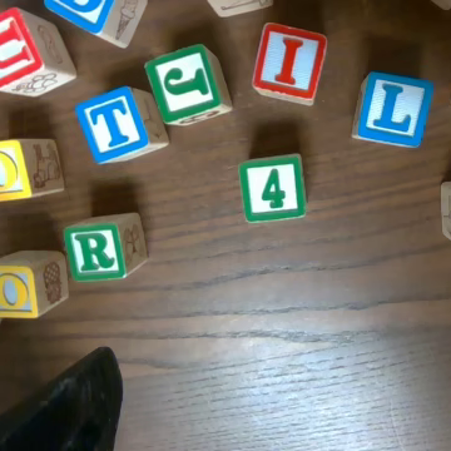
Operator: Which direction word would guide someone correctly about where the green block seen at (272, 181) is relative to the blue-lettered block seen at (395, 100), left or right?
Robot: Left.
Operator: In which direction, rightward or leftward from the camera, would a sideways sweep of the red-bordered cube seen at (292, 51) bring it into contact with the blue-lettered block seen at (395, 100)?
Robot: Rightward.
